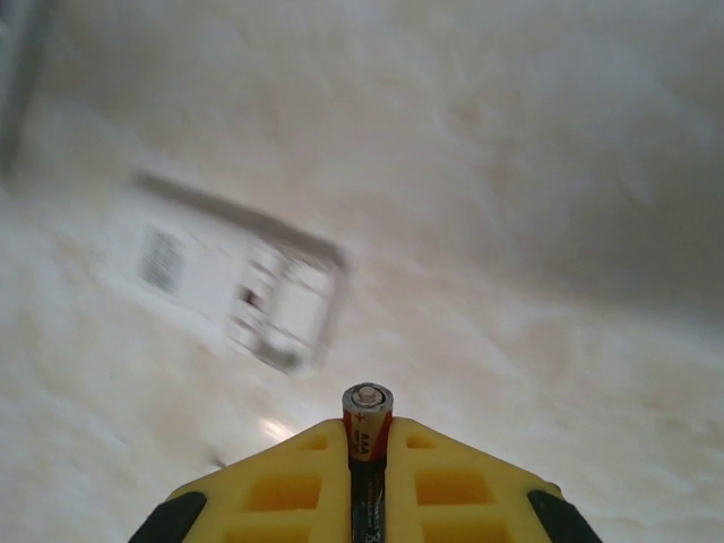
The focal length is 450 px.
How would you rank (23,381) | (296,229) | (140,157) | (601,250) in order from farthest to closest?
(23,381), (140,157), (296,229), (601,250)

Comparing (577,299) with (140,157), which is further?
(140,157)

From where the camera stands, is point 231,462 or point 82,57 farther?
point 82,57

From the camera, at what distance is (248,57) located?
0.210 m

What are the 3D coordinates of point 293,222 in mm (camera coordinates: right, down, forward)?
(-31, -24, 202)

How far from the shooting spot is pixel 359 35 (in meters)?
0.191

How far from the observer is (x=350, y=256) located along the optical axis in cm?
19.3

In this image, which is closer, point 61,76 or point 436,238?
point 436,238

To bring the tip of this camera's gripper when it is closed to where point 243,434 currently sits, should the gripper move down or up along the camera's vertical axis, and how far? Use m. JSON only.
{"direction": "down", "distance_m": 0.040}

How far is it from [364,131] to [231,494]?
15.9 cm

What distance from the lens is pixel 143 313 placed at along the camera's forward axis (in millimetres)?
231

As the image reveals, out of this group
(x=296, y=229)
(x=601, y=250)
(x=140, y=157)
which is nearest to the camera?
(x=601, y=250)

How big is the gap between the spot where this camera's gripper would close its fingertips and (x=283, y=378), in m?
0.117

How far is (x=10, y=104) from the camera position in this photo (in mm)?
259

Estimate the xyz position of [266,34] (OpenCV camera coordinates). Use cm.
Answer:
(-4.5, -11.3, 20.6)

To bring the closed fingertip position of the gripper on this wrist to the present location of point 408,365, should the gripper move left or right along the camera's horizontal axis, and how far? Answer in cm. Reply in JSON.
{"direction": "right", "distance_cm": 1.9}

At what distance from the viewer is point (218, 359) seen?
215 mm

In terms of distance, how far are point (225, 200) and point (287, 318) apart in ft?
0.216

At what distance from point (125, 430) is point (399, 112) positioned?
0.213 meters

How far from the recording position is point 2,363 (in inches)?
10.52

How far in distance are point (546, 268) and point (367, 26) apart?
0.415 ft

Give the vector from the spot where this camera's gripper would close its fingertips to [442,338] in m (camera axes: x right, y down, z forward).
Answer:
(0.032, -0.010, 0.087)

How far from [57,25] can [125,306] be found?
16.7cm

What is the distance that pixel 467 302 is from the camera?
17.7cm

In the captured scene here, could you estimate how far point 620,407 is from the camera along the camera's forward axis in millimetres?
159

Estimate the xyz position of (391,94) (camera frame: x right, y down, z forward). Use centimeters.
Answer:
(1.3, -7.6, 18.7)

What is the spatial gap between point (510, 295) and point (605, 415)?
0.054m
